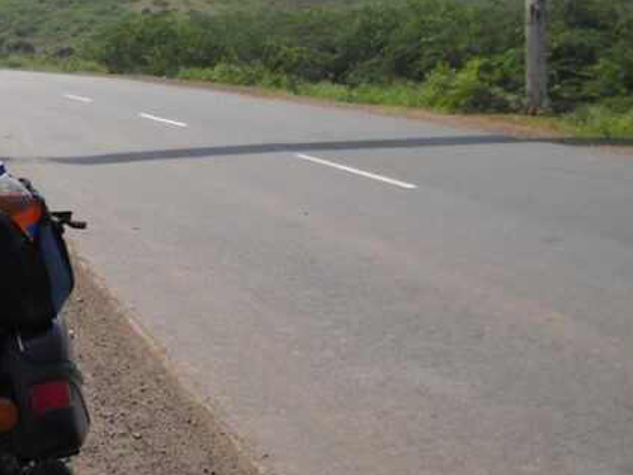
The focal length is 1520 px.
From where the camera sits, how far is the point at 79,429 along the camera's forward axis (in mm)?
4458

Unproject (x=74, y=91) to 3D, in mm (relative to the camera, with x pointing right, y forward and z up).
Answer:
(-5624, 35070, 3400)

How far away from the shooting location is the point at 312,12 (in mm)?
52298

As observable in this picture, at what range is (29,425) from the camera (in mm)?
4398

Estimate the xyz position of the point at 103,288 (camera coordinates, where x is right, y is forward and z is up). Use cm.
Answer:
(-145, 1035, -35)

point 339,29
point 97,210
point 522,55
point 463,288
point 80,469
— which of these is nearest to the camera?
point 80,469

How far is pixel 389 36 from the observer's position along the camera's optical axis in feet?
139

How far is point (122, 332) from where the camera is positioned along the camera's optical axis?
29.4 feet

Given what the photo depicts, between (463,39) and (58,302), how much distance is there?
34.1 metres

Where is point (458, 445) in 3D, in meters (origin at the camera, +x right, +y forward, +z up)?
(0.60, 6.73, -0.89)

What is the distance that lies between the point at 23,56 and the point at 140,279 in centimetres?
5865

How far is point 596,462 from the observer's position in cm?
648

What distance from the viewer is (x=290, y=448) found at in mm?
6713

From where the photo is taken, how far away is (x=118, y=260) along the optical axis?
37.9ft

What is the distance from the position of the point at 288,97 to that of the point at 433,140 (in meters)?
12.4

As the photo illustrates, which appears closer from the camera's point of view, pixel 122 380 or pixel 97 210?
pixel 122 380

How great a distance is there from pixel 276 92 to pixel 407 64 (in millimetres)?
5933

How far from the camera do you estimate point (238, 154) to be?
1896 centimetres

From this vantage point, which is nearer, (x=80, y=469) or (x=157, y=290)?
(x=80, y=469)

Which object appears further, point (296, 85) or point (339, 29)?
point (339, 29)

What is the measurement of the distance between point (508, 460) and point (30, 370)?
2655mm

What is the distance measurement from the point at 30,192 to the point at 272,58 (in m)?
40.9

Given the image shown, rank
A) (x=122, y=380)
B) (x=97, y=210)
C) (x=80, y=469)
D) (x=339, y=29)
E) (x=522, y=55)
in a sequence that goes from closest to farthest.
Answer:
(x=80, y=469), (x=122, y=380), (x=97, y=210), (x=522, y=55), (x=339, y=29)
